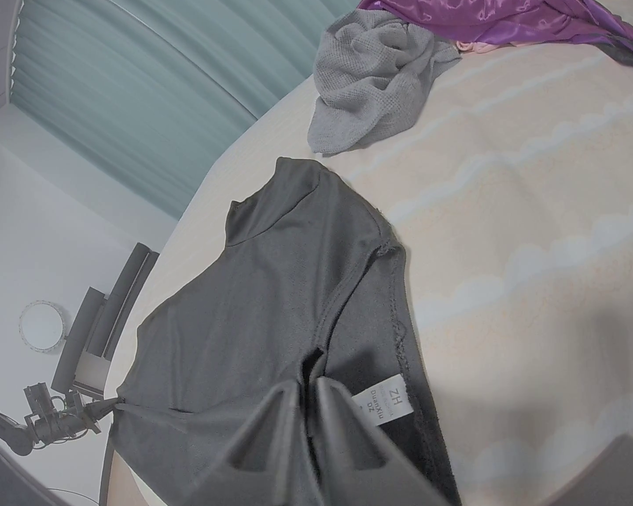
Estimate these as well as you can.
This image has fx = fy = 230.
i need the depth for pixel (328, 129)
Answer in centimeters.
27.0 cm
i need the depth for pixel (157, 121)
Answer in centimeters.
147.8 cm
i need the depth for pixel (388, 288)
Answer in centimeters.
13.2 cm
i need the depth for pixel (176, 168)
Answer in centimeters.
188.1 cm
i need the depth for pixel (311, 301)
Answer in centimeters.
16.3 cm
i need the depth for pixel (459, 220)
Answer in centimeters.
12.6 cm
